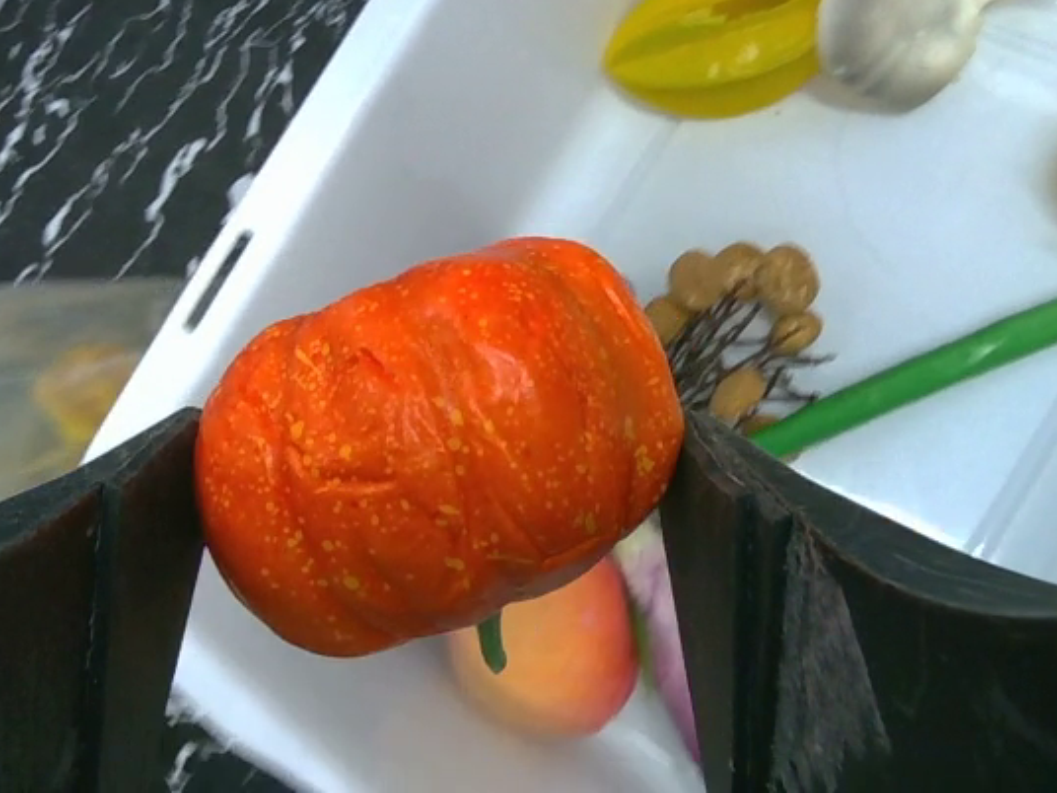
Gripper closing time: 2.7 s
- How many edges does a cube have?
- A cube has 12 edges.
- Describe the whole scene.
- A gripper with dark, worn fingers is holding a speckled orange pumpkin above a white plastic tray. In the tray are a peach-like fruit, a ridged yellow item, a whitish bulb-like item, a green stalk and a cluster of small brown caps. The tray sits on a black surface with white marbling.
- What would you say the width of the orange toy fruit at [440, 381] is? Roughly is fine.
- 2 inches
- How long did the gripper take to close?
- 2.7 seconds
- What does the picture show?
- A dark two-fingered gripper holds an orange toy pumpkin over a white tray of other toy produce.
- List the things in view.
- A pumpkin, gripper fingers, a white tray, a peach-like fruit, a ridged yellow item, a whitish bulb-like item, a green stalk, a brown cluster, something purple and a black marbled surface.
